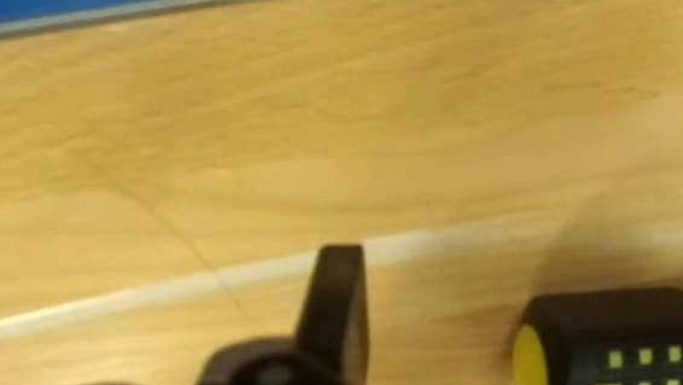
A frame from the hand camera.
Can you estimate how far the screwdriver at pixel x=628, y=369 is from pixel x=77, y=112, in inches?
About 5.7 in.
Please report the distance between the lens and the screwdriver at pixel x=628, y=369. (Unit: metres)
About 0.197 m.
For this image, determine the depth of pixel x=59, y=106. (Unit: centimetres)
About 22.7 cm.
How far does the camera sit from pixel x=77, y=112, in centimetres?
About 22.7 cm.
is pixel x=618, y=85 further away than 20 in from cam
No.
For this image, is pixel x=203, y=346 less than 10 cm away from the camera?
No.
